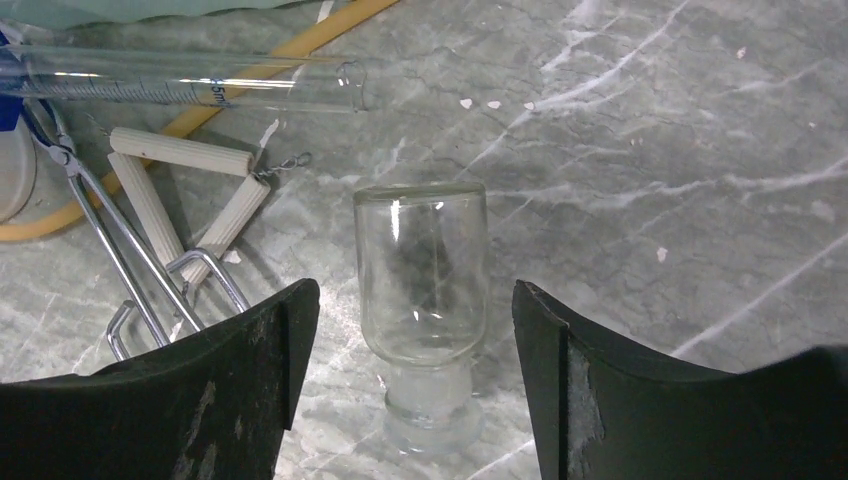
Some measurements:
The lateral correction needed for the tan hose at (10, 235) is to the left.
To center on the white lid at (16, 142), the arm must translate left.
